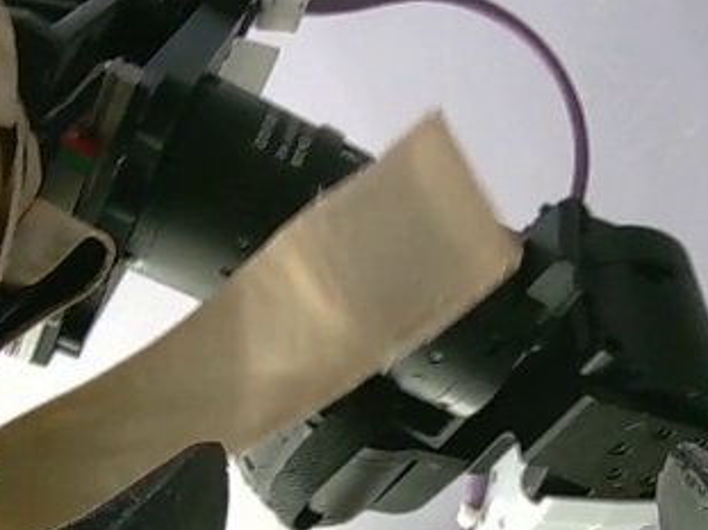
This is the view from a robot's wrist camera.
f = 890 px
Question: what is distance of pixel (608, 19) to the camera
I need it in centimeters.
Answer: 59.7 centimeters

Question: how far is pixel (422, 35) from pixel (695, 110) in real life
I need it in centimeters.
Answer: 19.4 centimeters

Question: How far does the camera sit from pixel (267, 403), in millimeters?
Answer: 181 millimeters

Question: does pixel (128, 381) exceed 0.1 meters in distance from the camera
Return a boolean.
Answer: True

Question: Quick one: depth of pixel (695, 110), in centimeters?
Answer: 60.3 centimeters

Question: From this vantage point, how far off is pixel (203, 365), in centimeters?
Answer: 18.2 centimeters

